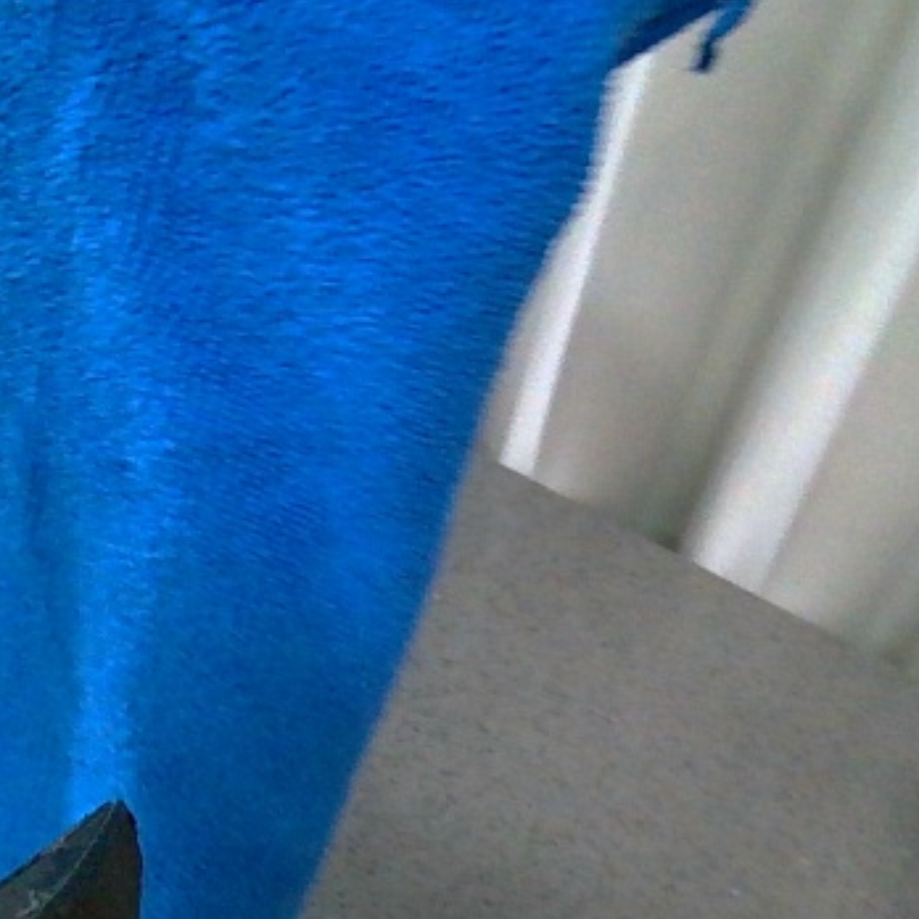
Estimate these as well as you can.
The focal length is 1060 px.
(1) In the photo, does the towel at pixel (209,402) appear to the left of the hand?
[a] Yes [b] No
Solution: [a]
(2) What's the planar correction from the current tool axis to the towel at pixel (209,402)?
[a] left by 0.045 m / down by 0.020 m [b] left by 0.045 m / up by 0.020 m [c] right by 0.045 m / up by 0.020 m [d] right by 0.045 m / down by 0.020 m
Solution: [b]
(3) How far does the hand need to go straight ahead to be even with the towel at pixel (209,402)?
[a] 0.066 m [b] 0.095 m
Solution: [a]
